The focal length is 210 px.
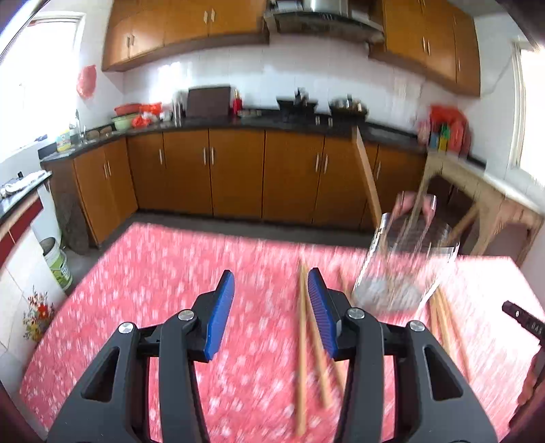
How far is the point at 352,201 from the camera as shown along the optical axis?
1420mm

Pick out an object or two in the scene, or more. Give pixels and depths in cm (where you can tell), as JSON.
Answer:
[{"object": "clear glass holder", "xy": [405, 265]}, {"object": "red flowered tablecloth", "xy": [170, 273], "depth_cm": 32.6}]

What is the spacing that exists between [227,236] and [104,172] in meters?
1.051

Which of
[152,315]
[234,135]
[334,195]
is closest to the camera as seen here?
[152,315]

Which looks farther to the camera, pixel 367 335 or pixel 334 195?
pixel 334 195

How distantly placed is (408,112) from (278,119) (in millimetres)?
1274

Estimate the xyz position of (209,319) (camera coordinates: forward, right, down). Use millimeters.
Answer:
(74, -24, 39)

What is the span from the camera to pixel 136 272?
0.313 m

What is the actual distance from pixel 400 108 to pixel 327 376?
209.4cm

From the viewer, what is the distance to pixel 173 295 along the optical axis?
287mm

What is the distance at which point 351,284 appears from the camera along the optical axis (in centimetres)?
33.2

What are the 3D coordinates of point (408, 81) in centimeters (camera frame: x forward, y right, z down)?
(131.3, 127.3, -129.7)

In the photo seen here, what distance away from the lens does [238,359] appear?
21.4 cm

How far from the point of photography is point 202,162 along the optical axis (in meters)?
1.361

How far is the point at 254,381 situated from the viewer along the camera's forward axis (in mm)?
190

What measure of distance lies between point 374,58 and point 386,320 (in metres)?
1.964

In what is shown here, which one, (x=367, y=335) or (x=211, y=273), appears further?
(x=211, y=273)

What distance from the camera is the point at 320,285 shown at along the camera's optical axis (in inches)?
3.88
